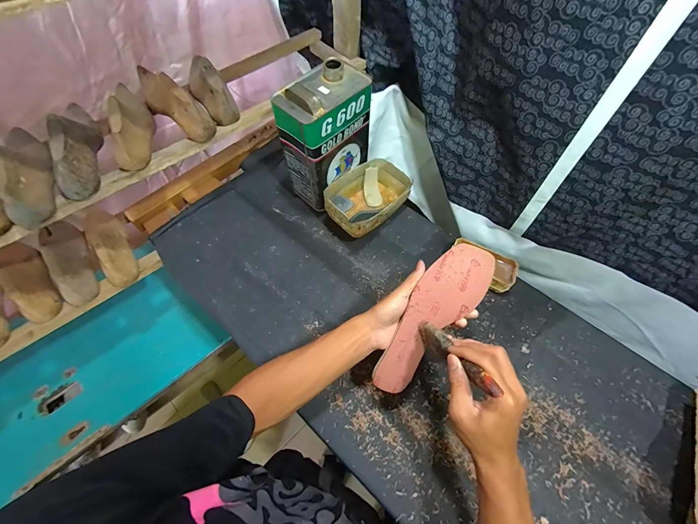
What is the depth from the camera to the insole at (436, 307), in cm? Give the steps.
Edges: (491, 253), (374, 386)
Physical size across the line of sight ≈ 24.8 cm
Size in pixels = √((491 - 374)² + (386 - 253)²) = 177 px
Focal length ≈ 310 px
Distance from the camera = focal length · physical size / size in pixels = 310 · 24.8 / 177 = 43.4 cm
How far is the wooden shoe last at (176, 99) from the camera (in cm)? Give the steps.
Edges: (136, 70), (215, 133)
Physical size across the line of sight ≈ 18.6 cm
Size in pixels = √((215 - 136)² + (133 - 70)²) = 101 px
Distance from the camera = focal length · physical size / size in pixels = 310 · 18.6 / 101 = 57.1 cm
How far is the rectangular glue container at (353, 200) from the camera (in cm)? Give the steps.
Edges: (334, 221), (399, 169)
Physical size across the line of sight ≈ 18.3 cm
Size in pixels = √((399 - 334)² + (221 - 169)²) = 83 px
Distance from the camera = focal length · physical size / size in pixels = 310 · 18.3 / 83 = 68.3 cm
